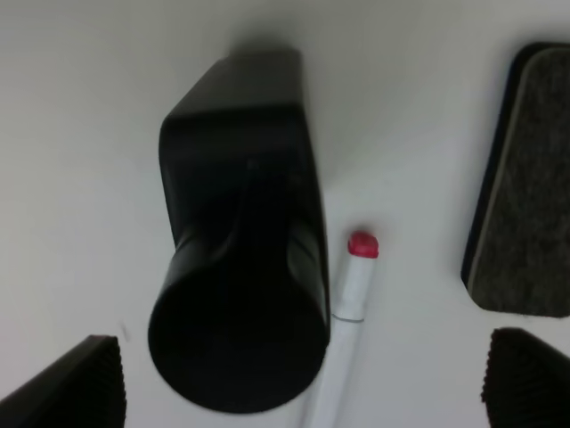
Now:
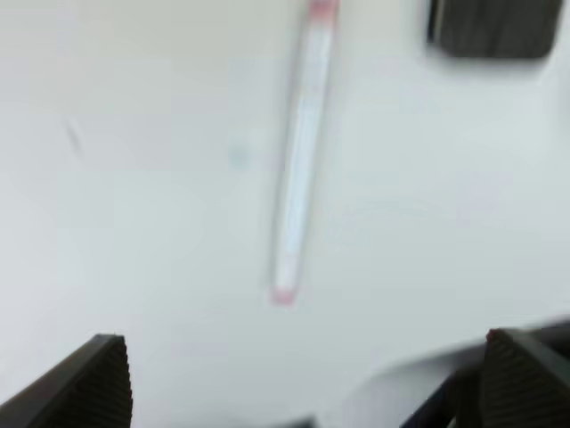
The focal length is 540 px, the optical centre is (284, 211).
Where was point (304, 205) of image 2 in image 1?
[332, 395]
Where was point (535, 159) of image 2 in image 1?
hidden
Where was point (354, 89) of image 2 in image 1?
[388, 302]
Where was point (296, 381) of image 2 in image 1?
out of view
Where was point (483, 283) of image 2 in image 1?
out of view
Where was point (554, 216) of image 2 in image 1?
out of view
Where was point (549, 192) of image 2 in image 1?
out of view
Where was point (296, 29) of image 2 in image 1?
[335, 250]
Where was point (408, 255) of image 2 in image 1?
out of view
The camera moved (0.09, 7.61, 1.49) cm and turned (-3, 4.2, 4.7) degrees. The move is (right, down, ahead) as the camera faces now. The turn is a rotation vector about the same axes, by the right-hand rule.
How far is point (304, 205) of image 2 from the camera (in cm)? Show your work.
Same point in image 1: (332, 395)
Lens distortion: small
Corrected for the turn = (332, 395) rotated by (3, -4.2, -4.7) degrees = (305, 360)
Disparity in y = 360 - 205 = 155 px
Pixels from centre = 360 - 211 = 149 px
Depth = (focal length * move down - pixels from centre * move ahead) / disparity = (540 * 7.61 - 149 * 1.49) / 155 = (4109.4 - 222.01) / 155 = 3887.39 / 155 = 25.1 cm
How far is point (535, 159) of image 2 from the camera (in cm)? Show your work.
Same point in image 1: hidden, so can't triangulate
Depth ≈ 25.1 cm
